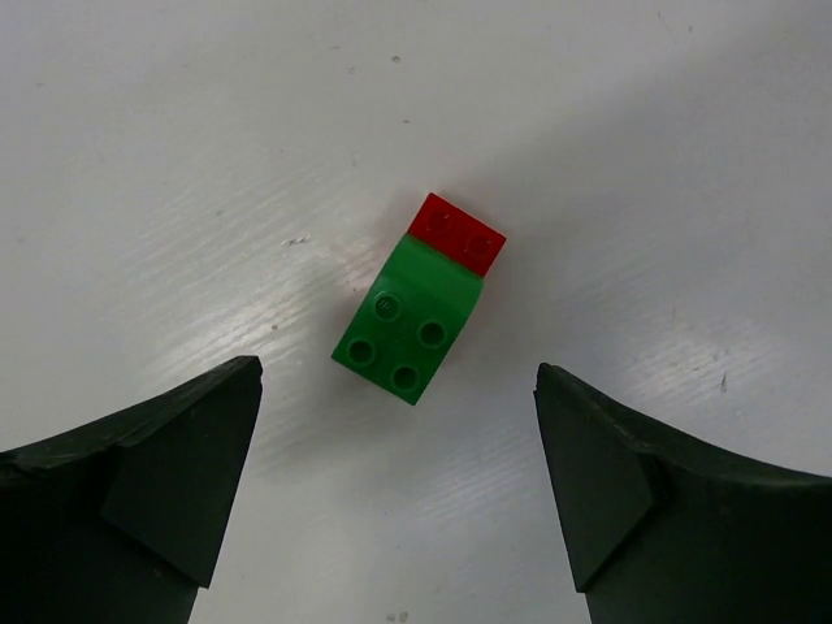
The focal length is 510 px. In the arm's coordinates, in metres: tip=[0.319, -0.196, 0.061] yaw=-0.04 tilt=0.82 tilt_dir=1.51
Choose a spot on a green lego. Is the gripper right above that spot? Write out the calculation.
Green lego: at (414, 311)
Spot straight below the gripper: (396, 367)
Error right in the picture ≈ 0.006 m
Error up in the picture ≈ 0.017 m
Picture right, in the arm's axes = (cos(yaw), sin(yaw)) = (cos(-0.04), sin(-0.04)) = (0.999, -0.040)
Picture up, in the arm's axes = (-sin(yaw), cos(yaw)) = (0.040, 0.999)
Move = error right × picture right + error up × picture up = 0.006 × (0.999, -0.040) + 0.017 × (0.040, 0.999) = (0.007, 0.017) m
New position = tip + move = (0.319, -0.196) + (0.007, 0.017) = (0.326, -0.179) m
Length of the move = √(0.007² + 0.017²) = 0.018 m
Lined up (within 0.02 m)? 0.018 < 0.02, so yes
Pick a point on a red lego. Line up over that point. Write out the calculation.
Red lego: at (446, 228)
Spot straight below the gripper: (396, 367)
Error right in the picture ≈ 0.017 m
Error up in the picture ≈ 0.045 m
Picture right, in the arm's axes = (cos(yaw), sin(yaw)) = (cos(-0.04), sin(-0.04)) = (0.999, -0.040)
Picture up, in the arm's axes = (-sin(yaw), cos(yaw)) = (0.040, 0.999)
Move = error right × picture right + error up × picture up = 0.017 × (0.999, -0.040) + 0.045 × (0.040, 0.999) = (0.019, 0.044) m
New position = tip + move = (0.319, -0.196) + (0.019, 0.044) = (0.338, -0.152) m
Length of the move = √(0.019² + 0.044²) = 0.048 m
Lined up before moving (within 0.02 m)? 0.048 ≥ 0.02, so no
